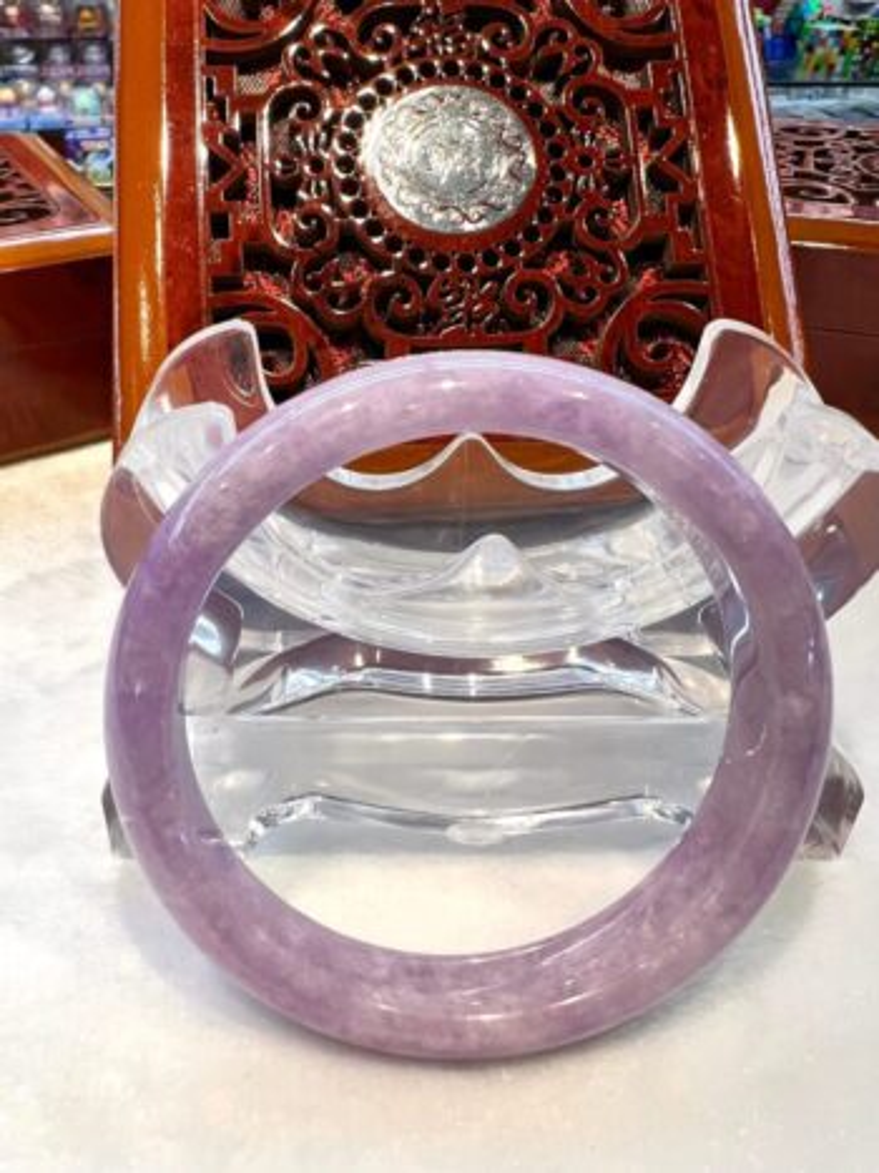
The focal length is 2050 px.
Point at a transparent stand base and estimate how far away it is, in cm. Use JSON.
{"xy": [468, 772], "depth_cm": 24.9}
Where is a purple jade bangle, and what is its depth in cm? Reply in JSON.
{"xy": [586, 950], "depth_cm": 21.3}
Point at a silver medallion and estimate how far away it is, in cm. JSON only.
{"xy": [450, 159], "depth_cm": 28.5}
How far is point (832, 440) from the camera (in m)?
0.243
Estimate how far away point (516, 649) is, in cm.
25.4
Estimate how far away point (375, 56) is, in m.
0.287
